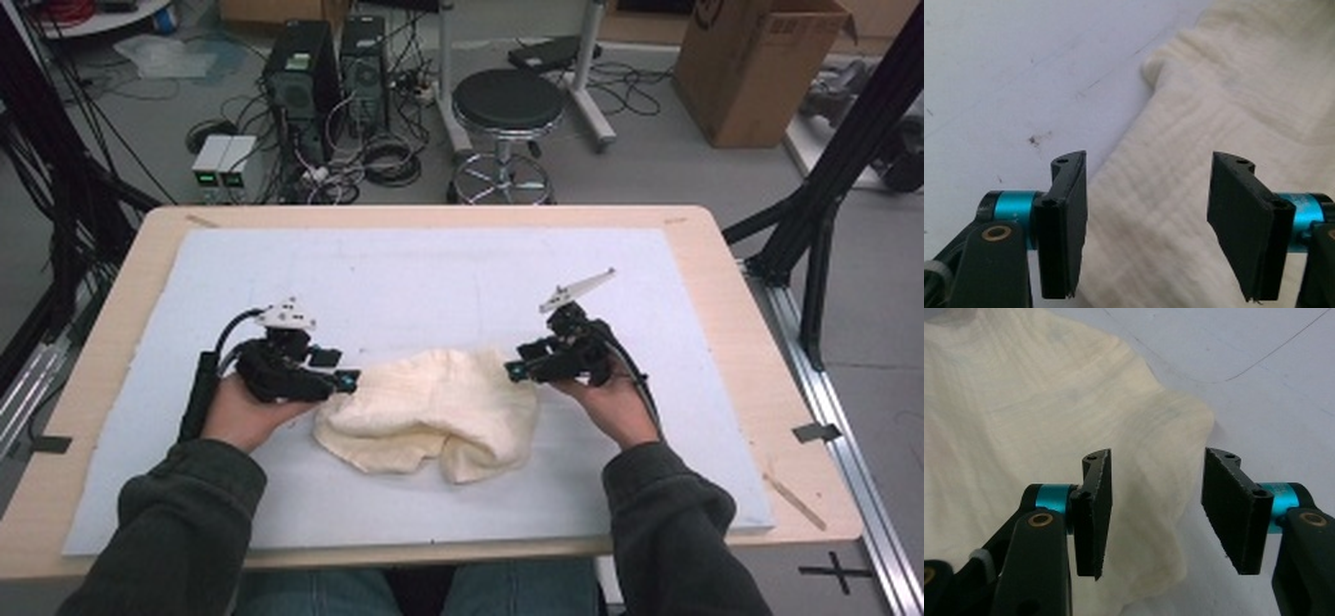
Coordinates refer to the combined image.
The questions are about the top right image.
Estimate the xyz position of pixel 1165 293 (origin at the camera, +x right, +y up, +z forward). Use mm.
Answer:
(16, -61, 140)

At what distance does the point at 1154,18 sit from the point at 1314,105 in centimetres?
12.5

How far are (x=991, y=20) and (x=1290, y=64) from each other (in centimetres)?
20.7

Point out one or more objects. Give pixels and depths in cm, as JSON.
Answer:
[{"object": "cloth", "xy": [1285, 96], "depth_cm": 21.7}]

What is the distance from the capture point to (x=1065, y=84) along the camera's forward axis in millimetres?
191

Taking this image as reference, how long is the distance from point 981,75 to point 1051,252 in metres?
0.146

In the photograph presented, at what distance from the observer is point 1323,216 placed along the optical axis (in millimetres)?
78

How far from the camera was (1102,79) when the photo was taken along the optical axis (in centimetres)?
19.8

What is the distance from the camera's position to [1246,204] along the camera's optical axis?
82mm

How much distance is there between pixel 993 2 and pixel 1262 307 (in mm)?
240

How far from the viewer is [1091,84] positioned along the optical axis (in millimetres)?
195

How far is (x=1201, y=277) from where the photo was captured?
0.146m

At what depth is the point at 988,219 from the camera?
0.252 ft

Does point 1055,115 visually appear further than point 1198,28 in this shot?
No

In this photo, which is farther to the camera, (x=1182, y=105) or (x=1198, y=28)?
(x=1198, y=28)

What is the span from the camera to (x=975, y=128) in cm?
16.5

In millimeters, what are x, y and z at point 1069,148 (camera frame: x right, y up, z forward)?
(-32, 3, 169)

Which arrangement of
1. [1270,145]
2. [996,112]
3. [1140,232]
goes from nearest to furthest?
[1140,232], [996,112], [1270,145]
